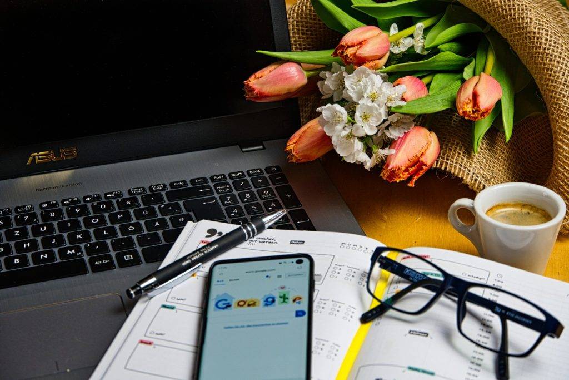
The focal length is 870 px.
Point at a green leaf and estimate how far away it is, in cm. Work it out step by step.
Location: (504, 79)
Edges: (496, 31), (508, 139)
Span in pixels = √((508 - 496)² + (139 - 31)²) = 109 px
Physical span ≈ 8.6 cm
Distance from the camera = focal length × physical span / span in pixels = 870 × 8.6 / 109 = 68.6 cm
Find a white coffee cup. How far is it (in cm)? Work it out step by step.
Location: (512, 236)
Edges: (448, 214), (558, 232)
Span in pixels = √((558 - 448)² + (232 - 214)²) = 111 px
Physical span ≈ 7.8 cm
Distance from the camera = focal length × physical span / span in pixels = 870 × 7.8 / 111 = 61.1 cm
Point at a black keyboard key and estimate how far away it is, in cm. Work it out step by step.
Location: (189, 192)
Edges: (166, 196), (213, 189)
Span in pixels = √((213 - 166)² + (196 - 189)²) = 48 px
Physical span ≈ 3.8 cm
Distance from the camera = focal length × physical span / span in pixels = 870 × 3.8 / 48 = 68.9 cm
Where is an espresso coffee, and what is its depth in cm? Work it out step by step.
Location: (518, 213)
Edges: (486, 211), (552, 218)
Span in pixels = √((552 - 486)² + (218 - 211)²) = 66 px
Physical span ≈ 4.8 cm
Distance from the camera = focal length × physical span / span in pixels = 870 × 4.8 / 66 = 63.3 cm
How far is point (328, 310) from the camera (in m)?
0.578
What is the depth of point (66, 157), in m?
0.725
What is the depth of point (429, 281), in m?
0.579
